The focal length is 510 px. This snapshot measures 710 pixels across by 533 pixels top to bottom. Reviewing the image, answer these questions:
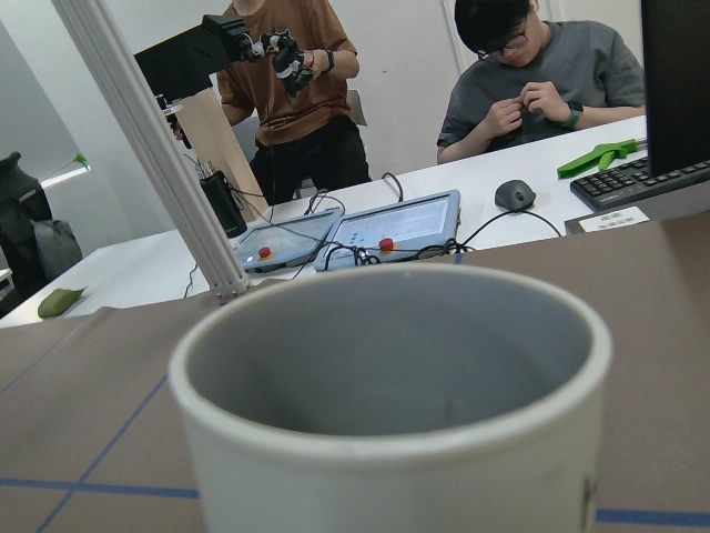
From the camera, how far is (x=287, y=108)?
1823mm

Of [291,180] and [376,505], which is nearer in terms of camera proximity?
[376,505]

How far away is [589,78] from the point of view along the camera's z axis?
1341mm

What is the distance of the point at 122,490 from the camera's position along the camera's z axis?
0.56m

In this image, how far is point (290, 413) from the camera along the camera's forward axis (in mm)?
139

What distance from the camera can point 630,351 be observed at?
0.47 m

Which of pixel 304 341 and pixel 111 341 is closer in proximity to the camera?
pixel 304 341

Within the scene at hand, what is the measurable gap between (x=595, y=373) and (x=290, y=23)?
1877 mm

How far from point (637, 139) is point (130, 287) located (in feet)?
4.38

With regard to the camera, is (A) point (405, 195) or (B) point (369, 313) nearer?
(B) point (369, 313)

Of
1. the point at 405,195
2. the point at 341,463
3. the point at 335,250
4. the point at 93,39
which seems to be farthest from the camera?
the point at 405,195

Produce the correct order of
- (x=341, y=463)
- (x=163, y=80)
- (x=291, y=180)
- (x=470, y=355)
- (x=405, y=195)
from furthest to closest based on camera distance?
(x=291, y=180) → (x=163, y=80) → (x=405, y=195) → (x=470, y=355) → (x=341, y=463)

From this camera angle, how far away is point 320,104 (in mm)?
1816

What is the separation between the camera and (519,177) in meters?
1.14

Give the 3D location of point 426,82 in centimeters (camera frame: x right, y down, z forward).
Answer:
(33.8, -87.8, 247.4)

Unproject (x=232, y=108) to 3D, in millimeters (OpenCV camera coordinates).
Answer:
(-473, -597, 1957)

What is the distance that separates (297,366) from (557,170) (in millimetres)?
1040

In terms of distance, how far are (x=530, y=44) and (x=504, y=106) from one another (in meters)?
0.17

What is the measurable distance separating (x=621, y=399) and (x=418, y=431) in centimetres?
35.2

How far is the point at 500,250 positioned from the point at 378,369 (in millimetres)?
589

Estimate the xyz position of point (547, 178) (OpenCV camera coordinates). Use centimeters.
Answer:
(40.3, -18.2, 108.1)

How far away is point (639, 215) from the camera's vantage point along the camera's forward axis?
710 millimetres

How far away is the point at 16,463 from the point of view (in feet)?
2.25
